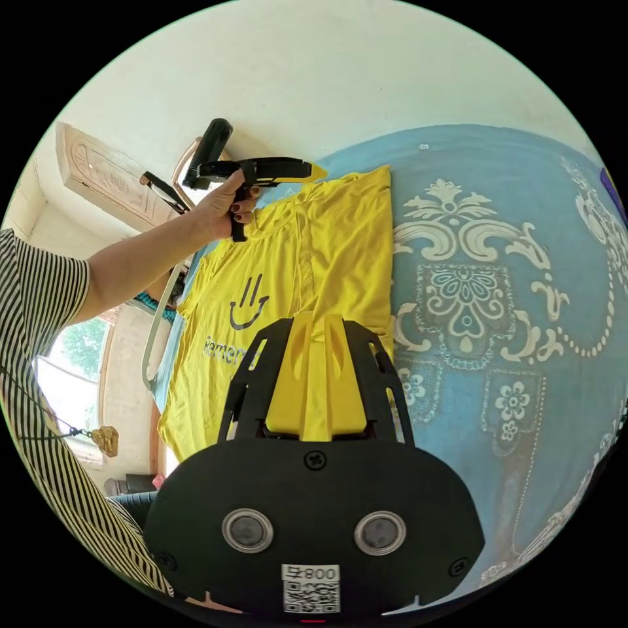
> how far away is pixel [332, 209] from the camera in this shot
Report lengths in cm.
It's about 30.8 centimetres away.
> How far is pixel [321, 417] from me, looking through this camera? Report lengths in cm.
19.7 centimetres.
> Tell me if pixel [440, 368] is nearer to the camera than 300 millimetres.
Yes
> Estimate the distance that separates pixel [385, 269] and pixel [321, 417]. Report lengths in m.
Best guess: 0.196 metres.
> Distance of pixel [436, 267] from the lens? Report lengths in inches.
That's 7.3 inches.
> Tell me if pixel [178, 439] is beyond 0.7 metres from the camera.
No
